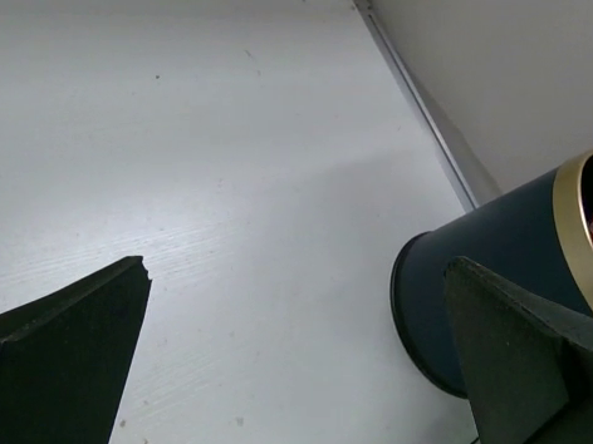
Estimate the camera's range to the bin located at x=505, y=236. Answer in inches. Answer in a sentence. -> Measured from the camera, the bin located at x=505, y=236 is 19 inches away.
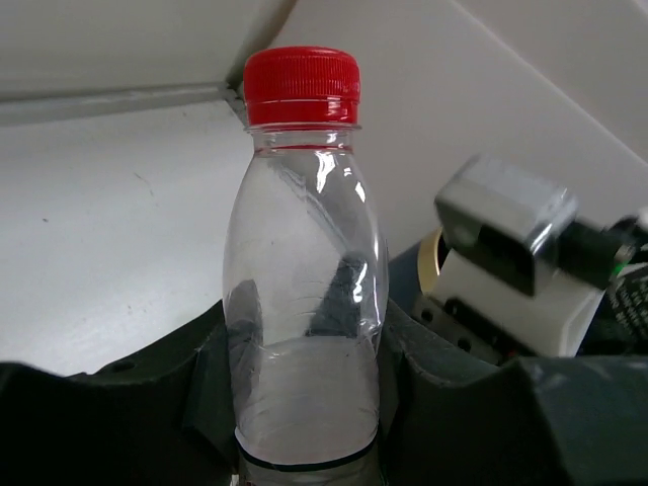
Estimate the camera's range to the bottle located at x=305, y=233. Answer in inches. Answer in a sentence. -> Measured from the camera, the bottle located at x=305, y=233 is 4 inches away.
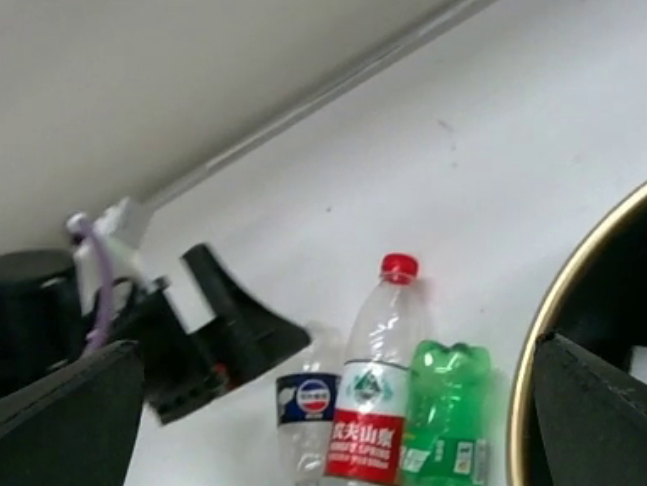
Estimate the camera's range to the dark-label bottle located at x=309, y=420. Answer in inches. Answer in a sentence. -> Measured from the camera, the dark-label bottle located at x=309, y=420 is 21 inches away.
